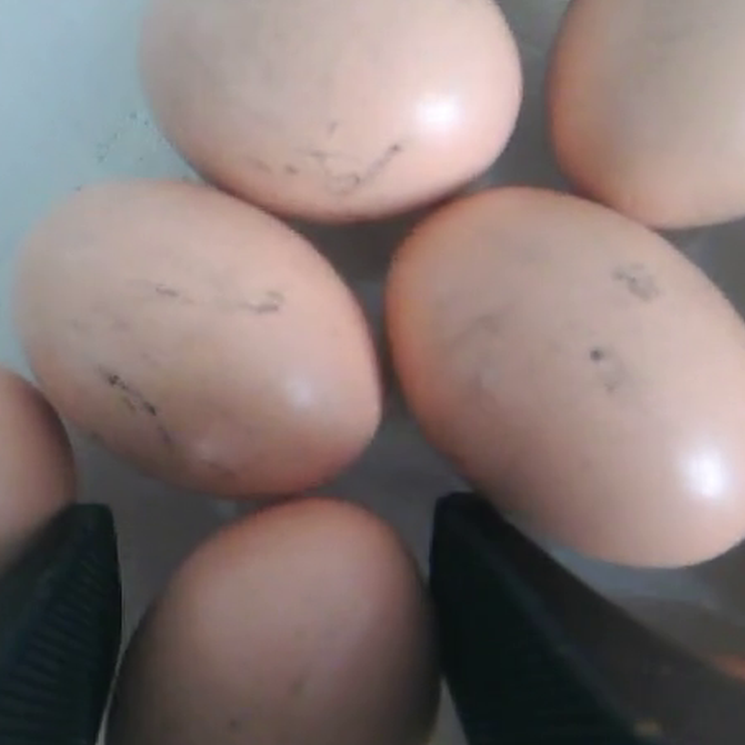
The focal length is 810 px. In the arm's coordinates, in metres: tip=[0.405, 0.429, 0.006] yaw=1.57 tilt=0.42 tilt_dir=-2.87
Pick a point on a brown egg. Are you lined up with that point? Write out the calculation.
Brown egg: at (285, 645)
Going straight down, the gripper lands at: (272, 561)
Error right in the picture ≈ 0.004 m
Error up in the picture ≈ -0.002 m
Picture right, in the arm's axes = (cos(yaw), sin(yaw)) = (cos(1.57), sin(1.57)) = (0.001, 1.000)
Picture up, in the arm's axes = (-sin(yaw), cos(yaw)) = (-1.000, 0.001)
Move = error right × picture right + error up × picture up = 0.004 × (0.001, 1.000) + (-0.002) × (-1.000, 0.001) = (0.002, 0.004) m
Goal = tip + move = (0.405, 0.429) + (0.002, 0.004) = (0.407, 0.433) m
Distance to move = √(0.002² + 0.004²) = 0.004 m
Lined up (within 0.02 m)? 0.004 < 0.02, so yes
